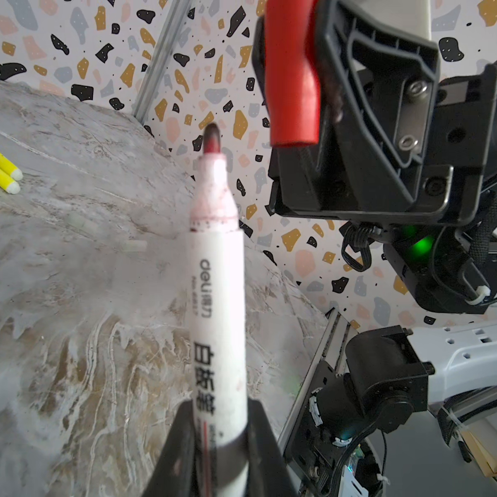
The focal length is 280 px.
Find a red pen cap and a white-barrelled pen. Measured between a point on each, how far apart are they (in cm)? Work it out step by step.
Red pen cap: at (293, 85), depth ≈ 8.3 cm
White-barrelled pen: at (217, 301), depth ≈ 6.4 cm
Offset in the image plane ≈ 6.1 cm
Depth offset = 8.3 − 6.4 = 1.9 cm
Total distance = √(offset in the image plane² + depth offset²) = √(6.1² + 1.9²) = 6.4 cm
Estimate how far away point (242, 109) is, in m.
0.677
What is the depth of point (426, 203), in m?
0.120
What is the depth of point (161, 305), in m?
0.363
